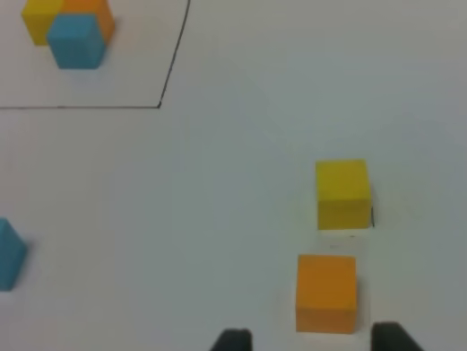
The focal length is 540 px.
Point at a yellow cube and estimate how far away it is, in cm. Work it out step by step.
Pixel: (343, 188)
Endpoints: (342, 159), (345, 228)
Apparent size = √((345 − 342)² + (228 − 159)²) = 69 px
True size ≈ 5.4 cm
Distance from the camera = focal length × true size ÷ apparent size = 540 × 5.4 ÷ 69 = 42.3 cm
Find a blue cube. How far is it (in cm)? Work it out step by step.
Pixel: (76, 42)
Endpoints: (48, 41), (104, 41)
Apparent size = 104 − 48 = 56 px
True size ≈ 5.6 cm
Distance from the camera = focal length × true size ÷ apparent size = 540 × 5.6 ÷ 56 = 54.0 cm
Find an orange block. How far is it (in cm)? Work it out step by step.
Pixel: (325, 305)
Endpoints: (325, 331), (328, 256)
Apparent size = √((328 − 325)² + (331 − 256)²) = 75 px
True size ≈ 5.2 cm
Distance from the camera = focal length × true size ÷ apparent size = 540 × 5.2 ÷ 75 = 37.4 cm
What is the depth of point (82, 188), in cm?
46.6
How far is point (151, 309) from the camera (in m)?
0.394
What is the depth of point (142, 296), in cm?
40.1
